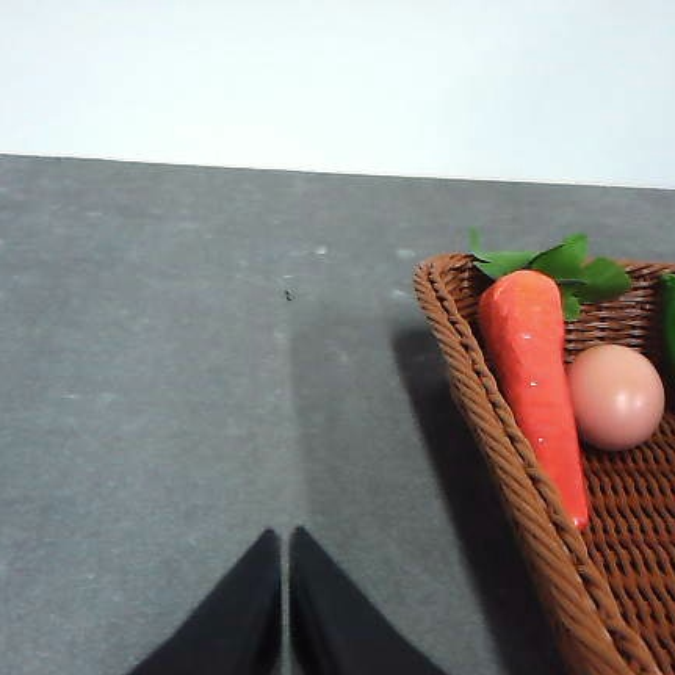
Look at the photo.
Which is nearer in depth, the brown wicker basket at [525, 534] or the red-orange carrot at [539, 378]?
The brown wicker basket.
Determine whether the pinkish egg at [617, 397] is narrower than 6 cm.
Yes.
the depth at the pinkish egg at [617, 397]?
31.1 cm.
